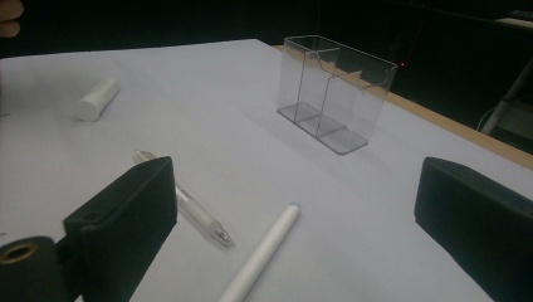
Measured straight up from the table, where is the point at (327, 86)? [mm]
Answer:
Approx. 72 millimetres
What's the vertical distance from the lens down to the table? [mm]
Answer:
Approx. 181 millimetres
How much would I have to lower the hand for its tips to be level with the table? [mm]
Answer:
Approx. 112 millimetres
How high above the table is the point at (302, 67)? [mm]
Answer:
Approx. 78 millimetres
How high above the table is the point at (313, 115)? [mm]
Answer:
Approx. 28 millimetres
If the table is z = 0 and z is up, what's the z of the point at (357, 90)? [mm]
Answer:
Approx. 81 millimetres
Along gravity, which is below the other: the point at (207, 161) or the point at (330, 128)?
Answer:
The point at (207, 161)
